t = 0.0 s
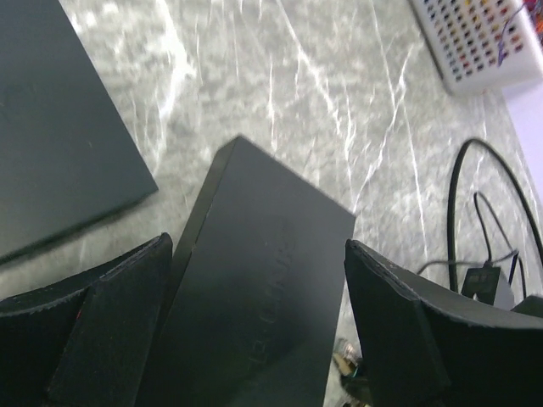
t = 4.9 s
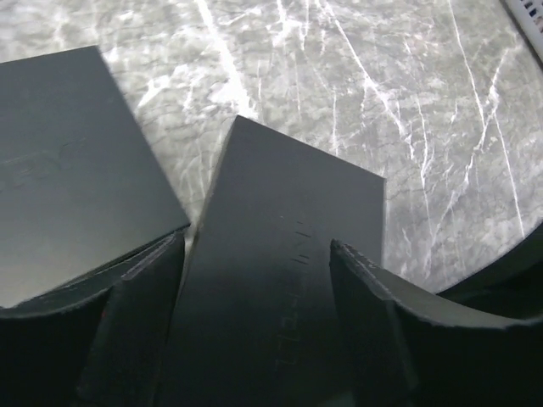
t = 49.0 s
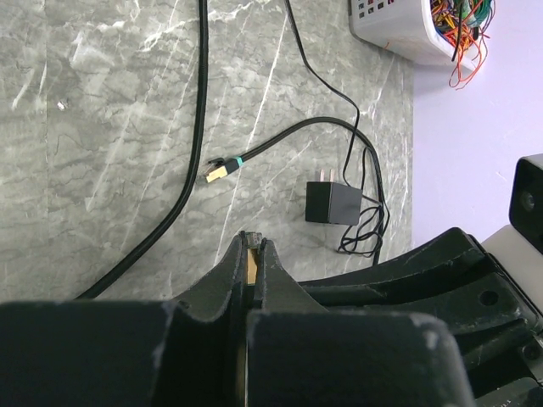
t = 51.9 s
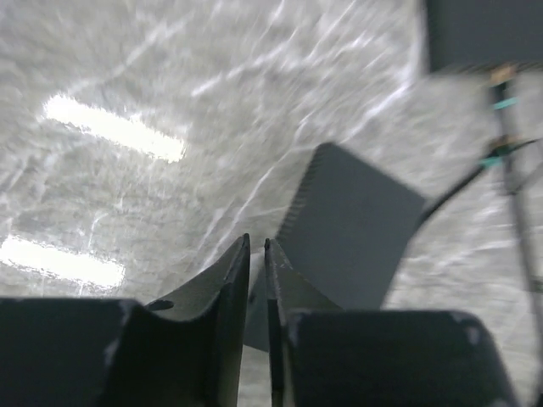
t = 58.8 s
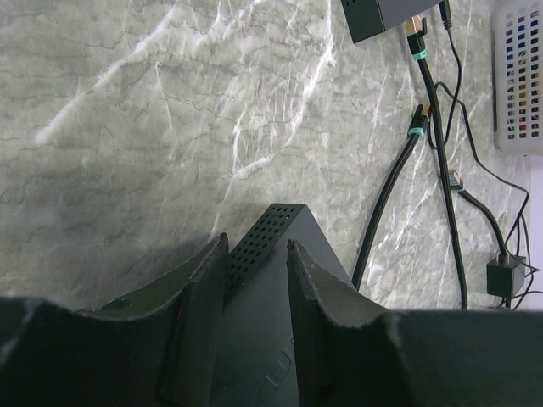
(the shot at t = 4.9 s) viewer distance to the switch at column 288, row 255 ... 16.5 cm
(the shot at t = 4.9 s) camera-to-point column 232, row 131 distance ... 17.3 cm
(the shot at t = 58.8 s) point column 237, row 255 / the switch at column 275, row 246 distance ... 2.0 cm
